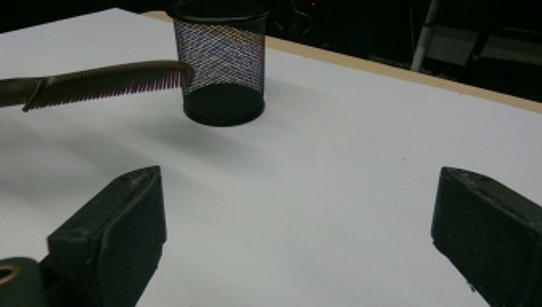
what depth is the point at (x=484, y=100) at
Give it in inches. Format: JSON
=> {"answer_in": 15.2}
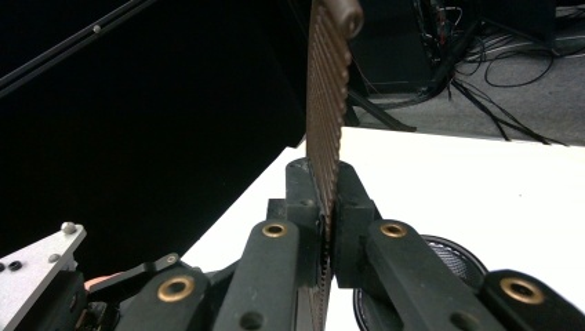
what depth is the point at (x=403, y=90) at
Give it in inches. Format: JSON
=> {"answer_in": 64.4}
